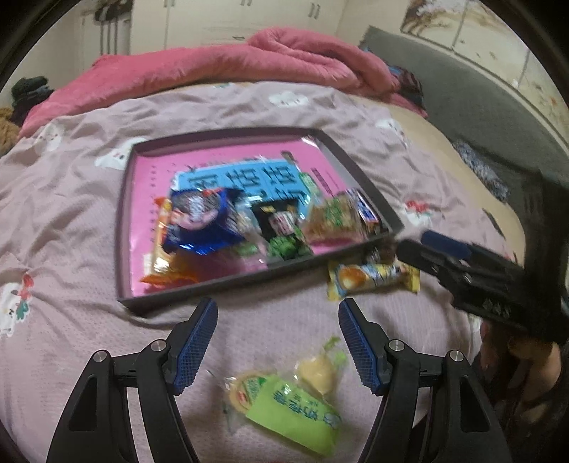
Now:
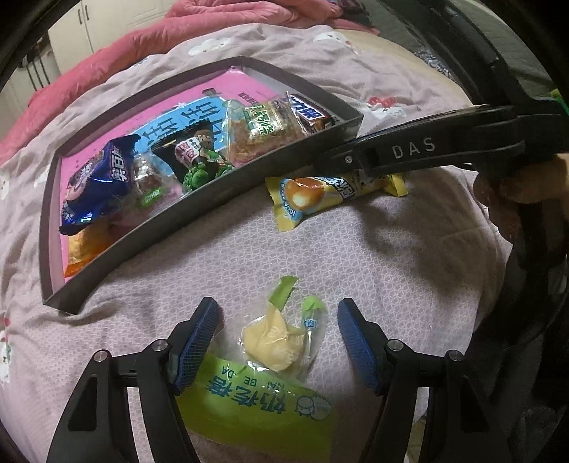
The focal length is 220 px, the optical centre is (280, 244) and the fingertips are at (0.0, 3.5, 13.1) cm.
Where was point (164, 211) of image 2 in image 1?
[263, 270]
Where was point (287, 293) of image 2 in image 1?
[329, 347]
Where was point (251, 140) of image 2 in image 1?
[324, 227]
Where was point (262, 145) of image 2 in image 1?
[331, 233]
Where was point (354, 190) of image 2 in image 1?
[383, 281]
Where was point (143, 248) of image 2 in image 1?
[229, 288]
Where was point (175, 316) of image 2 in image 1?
[244, 343]
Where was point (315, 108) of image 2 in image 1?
[371, 209]
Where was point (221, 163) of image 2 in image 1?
[303, 240]
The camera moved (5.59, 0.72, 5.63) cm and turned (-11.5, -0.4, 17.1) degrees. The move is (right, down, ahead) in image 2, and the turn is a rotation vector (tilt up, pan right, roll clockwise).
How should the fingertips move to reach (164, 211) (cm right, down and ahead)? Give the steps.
In image 1: (263, 270)
Lens distortion: too large to triangulate
Estimated depth ≈ 11.2 cm
Right of the camera ≈ -6.6 cm
Down from the camera ≈ -1.8 cm
From the fingertips = (right, down, depth) - fingertips = (-6.6, -1.8, 11.2) - (0.0, 3.5, 13.1) = (-6.6, -5.3, -1.9) cm
Between the fingers? no
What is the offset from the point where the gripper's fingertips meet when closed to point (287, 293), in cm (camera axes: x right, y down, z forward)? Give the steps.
In image 1: (329, 347)
Lens distortion: too large to triangulate
Estimated depth ≈ 12.4 cm
Right of the camera = (x - centre x) · depth / focal length = (287 - 280) · 12.4 / 220 = 0.4 cm
Down from the camera = (y - centre y) · depth / focal length = (293 - 244) · 12.4 / 220 = 2.8 cm
From the fingertips = (right, down, depth) - fingertips = (0.4, 2.8, 12.4) - (0.0, 3.5, 13.1) = (0.4, -0.7, -0.7) cm
Between the fingers? yes
